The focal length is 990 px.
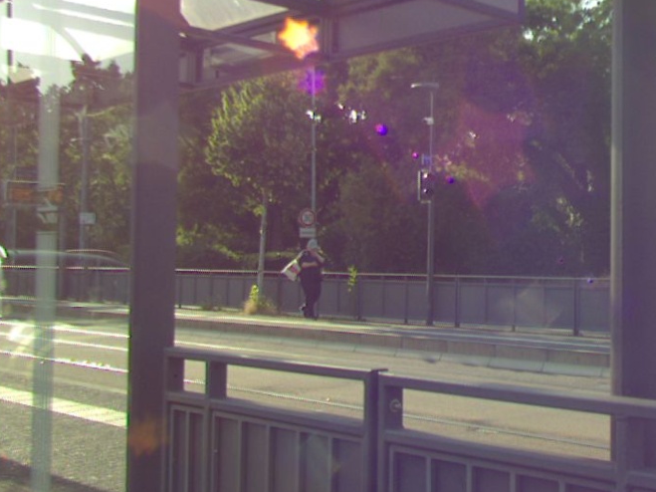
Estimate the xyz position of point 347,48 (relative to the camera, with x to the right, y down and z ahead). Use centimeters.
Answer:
(12, -100, 523)

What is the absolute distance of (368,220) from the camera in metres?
31.8

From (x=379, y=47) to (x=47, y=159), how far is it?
1.94 meters

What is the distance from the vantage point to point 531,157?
30.3m

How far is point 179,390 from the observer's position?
12206mm

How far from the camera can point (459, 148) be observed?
103 feet

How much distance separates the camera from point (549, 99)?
3093 cm

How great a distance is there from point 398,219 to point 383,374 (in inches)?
714

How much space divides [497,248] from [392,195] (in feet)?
12.8

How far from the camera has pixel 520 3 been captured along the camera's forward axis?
432 cm

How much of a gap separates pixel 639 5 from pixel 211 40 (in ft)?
14.4

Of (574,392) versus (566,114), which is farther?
(566,114)

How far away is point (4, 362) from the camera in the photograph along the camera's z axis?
16.2 m

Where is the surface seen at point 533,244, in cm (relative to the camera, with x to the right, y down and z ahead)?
(663, -4, 3168)

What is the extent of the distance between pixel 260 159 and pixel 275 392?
10.6 m

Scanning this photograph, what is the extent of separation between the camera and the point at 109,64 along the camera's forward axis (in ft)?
24.5

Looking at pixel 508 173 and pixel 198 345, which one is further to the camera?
pixel 508 173

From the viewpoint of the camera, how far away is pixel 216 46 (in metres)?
6.14

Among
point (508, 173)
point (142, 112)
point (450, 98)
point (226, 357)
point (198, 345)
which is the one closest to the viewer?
point (142, 112)

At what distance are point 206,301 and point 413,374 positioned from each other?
12428 millimetres

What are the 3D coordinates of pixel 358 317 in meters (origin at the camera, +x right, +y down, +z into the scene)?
(0.68, 1.43, 20.79)

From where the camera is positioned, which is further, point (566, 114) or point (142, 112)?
point (566, 114)

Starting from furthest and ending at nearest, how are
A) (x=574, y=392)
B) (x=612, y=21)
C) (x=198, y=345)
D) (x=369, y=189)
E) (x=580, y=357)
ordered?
1. (x=369, y=189)
2. (x=198, y=345)
3. (x=580, y=357)
4. (x=574, y=392)
5. (x=612, y=21)
